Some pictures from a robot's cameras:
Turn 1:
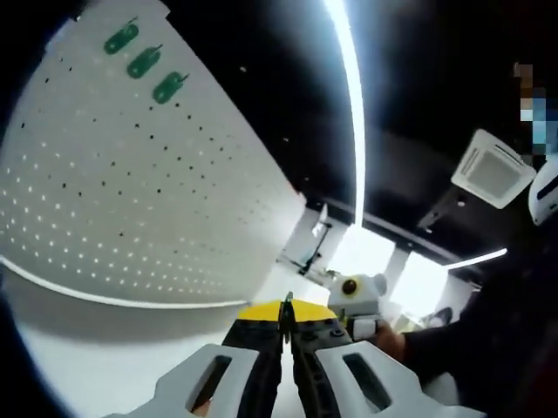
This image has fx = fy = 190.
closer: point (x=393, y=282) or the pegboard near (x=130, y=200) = pegboard near (x=130, y=200)
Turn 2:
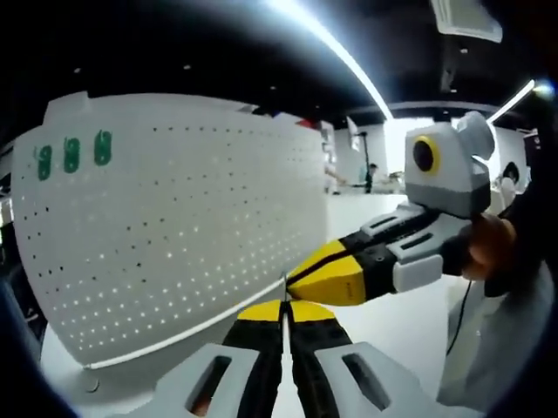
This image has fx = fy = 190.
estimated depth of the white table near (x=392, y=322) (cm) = 23.1
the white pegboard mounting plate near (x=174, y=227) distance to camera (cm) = 23.2
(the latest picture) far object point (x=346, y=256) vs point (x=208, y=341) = point (x=208, y=341)
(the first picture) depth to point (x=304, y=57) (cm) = 155.0
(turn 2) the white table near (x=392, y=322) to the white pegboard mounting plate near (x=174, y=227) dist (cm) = 37.7
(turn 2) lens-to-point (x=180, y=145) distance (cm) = 22.6
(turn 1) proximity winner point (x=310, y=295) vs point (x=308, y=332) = point (x=308, y=332)
